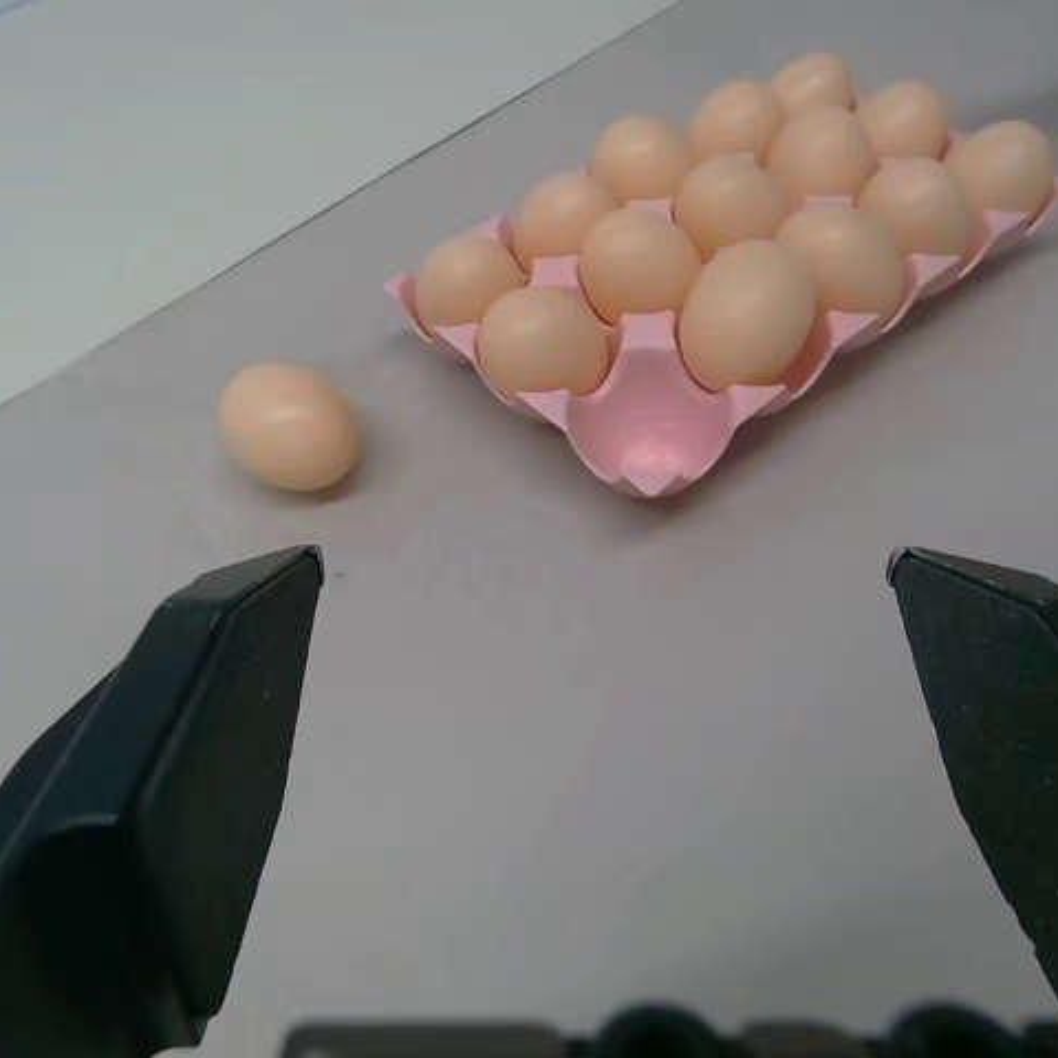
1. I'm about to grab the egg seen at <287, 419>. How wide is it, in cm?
4.4 centimetres
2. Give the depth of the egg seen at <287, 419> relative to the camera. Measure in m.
0.269 metres
